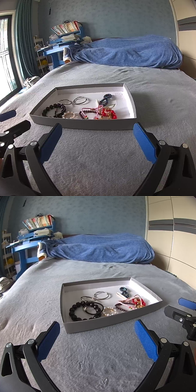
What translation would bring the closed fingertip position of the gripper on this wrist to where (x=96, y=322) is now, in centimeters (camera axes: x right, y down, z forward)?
(-0.2, 1.9, 5.1)

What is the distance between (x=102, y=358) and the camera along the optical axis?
136 millimetres

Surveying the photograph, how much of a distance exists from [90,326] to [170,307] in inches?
6.11

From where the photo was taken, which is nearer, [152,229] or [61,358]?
[61,358]

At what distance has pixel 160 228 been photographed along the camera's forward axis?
3.731ft

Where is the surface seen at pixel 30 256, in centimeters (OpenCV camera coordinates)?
(-138.3, -78.2, 143.3)

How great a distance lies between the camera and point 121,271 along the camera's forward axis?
59.8cm

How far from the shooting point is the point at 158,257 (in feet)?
4.638

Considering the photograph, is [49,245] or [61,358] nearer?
[61,358]

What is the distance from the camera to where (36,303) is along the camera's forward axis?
257 millimetres

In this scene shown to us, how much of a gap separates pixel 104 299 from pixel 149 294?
166mm

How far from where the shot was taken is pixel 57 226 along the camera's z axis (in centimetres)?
126.7

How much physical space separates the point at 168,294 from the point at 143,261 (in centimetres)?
73.2

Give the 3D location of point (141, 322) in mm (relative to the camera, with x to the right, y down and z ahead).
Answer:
(53, 34, 100)

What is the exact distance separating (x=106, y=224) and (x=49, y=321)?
1.908 metres

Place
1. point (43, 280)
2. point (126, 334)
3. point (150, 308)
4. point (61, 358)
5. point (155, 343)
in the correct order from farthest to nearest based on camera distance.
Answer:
point (43, 280)
point (150, 308)
point (126, 334)
point (61, 358)
point (155, 343)

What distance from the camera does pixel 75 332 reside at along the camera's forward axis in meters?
0.183

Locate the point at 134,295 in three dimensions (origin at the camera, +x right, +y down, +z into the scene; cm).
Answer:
(13.7, 0.4, 32.9)

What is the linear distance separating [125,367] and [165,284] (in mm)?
564

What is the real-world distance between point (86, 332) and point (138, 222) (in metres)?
2.273

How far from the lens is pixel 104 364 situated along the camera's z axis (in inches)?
4.95

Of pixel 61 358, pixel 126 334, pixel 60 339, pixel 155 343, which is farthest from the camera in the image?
pixel 126 334

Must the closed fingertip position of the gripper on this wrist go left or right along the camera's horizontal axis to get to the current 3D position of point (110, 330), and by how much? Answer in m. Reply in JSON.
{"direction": "right", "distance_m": 0.028}

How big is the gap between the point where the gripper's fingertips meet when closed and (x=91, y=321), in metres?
0.048

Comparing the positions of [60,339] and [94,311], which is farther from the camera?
[94,311]

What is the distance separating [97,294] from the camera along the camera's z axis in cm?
32.2

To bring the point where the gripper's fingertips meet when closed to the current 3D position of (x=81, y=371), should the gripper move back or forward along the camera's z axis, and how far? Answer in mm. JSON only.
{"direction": "back", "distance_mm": 20}
